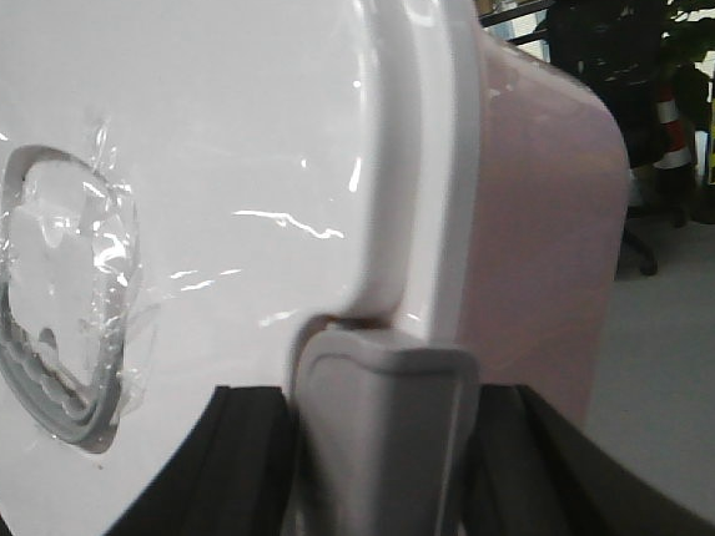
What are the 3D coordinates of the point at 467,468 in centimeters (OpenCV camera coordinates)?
(1.7, 3.2, 9.8)

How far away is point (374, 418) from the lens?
0.095 meters

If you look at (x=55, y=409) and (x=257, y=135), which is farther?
(x=55, y=409)

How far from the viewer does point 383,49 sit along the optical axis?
0.415ft

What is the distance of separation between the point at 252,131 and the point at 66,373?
0.165 m

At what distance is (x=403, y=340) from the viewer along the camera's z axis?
10.7cm

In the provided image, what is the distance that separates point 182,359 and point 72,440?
10.1 cm

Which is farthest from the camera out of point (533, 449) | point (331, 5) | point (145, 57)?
point (145, 57)

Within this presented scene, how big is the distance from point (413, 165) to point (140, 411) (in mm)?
145

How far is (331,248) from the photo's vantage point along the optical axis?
0.130 meters

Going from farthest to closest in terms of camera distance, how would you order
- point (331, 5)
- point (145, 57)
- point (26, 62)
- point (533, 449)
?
point (26, 62), point (145, 57), point (331, 5), point (533, 449)

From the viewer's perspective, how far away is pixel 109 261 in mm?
208

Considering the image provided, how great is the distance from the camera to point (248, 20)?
0.146 metres

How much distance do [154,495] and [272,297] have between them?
64mm

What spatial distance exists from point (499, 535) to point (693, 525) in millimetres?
22

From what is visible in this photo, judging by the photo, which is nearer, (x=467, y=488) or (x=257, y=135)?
(x=467, y=488)

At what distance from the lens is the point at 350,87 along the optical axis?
12.9 centimetres

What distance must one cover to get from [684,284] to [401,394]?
5.533 ft

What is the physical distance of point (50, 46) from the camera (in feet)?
0.713

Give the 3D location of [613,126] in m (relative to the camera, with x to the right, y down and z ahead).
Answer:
(0.096, -0.053, 0.232)

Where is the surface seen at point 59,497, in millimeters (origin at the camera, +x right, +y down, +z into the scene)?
(-140, 109, 294)

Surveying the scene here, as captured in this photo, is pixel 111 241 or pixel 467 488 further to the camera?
pixel 111 241

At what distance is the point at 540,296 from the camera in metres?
0.181
